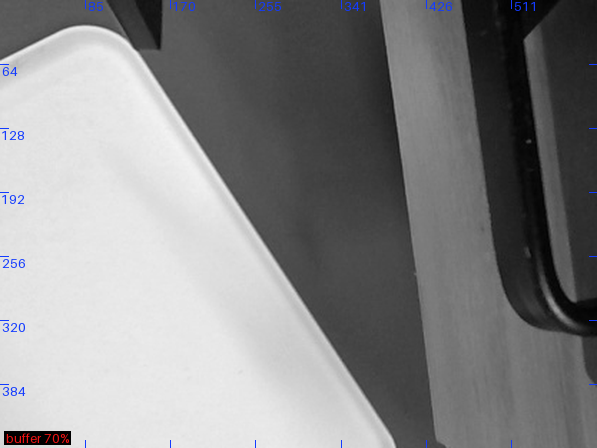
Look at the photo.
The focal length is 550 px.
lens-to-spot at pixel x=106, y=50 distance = 360mm
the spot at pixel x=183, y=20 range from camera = 381mm
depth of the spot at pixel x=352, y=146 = 417mm
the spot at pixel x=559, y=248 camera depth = 168mm
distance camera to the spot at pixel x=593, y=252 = 152mm
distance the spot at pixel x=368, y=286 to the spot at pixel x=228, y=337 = 111mm
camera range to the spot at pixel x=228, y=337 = 372mm
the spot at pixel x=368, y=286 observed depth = 412mm
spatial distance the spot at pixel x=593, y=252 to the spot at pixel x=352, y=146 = 276mm
